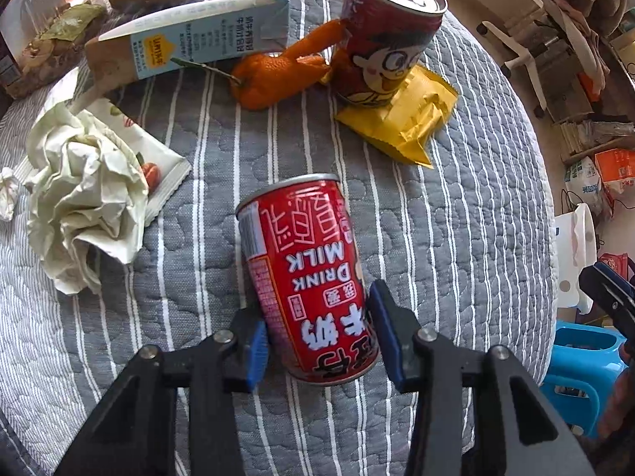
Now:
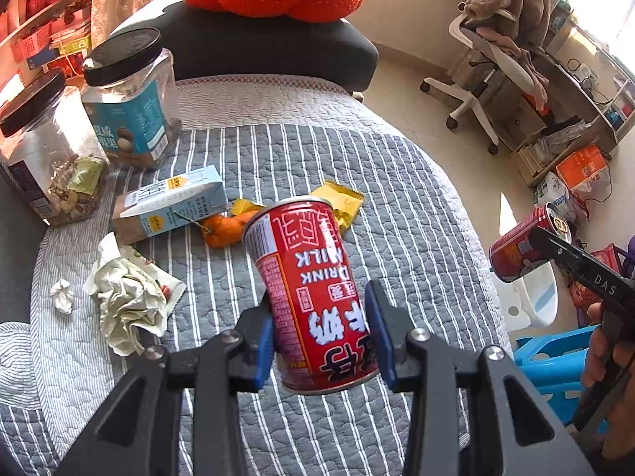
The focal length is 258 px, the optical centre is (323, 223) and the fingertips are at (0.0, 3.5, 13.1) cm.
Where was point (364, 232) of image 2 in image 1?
[460, 141]
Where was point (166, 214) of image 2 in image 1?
[178, 36]
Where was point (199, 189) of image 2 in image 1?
[247, 4]
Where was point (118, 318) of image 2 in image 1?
[57, 224]
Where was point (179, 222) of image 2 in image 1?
[199, 54]
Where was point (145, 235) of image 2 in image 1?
[134, 74]
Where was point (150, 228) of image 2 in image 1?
[145, 61]
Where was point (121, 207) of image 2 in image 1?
[105, 33]
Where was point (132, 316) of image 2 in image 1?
[78, 221]
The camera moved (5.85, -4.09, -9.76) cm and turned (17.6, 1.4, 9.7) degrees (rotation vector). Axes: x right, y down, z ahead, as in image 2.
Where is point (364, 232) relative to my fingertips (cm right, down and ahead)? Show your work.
In image 1: (460, 141)
Lens distortion: too large to triangulate
Depth by eye ≈ 31.7 cm
Right of the camera = (x − centre x) × depth ÷ focal length = (364 − 323) × 31.7 ÷ 258 = 5.0 cm
Down from the camera = (y − centre y) × depth ÷ focal length = (232 − 223) × 31.7 ÷ 258 = 1.1 cm
Offset = (right, down, depth) − fingertips = (5.0, 1.1, 31.7) − (0.0, 3.5, 13.1) = (5.0, -2.4, 18.6) cm
Between the fingers? no
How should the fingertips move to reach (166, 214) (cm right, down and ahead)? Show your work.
In image 1: (178, 36)
Lens distortion: too large to triangulate
Depth by eye ≈ 21.3 cm
Right of the camera ≈ -14.9 cm
Down from the camera ≈ -0.9 cm
Offset = (right, down, depth) − fingertips = (-14.9, -0.9, 21.3) − (0.0, 3.5, 13.1) = (-14.9, -4.4, 8.2) cm
Between the fingers? no
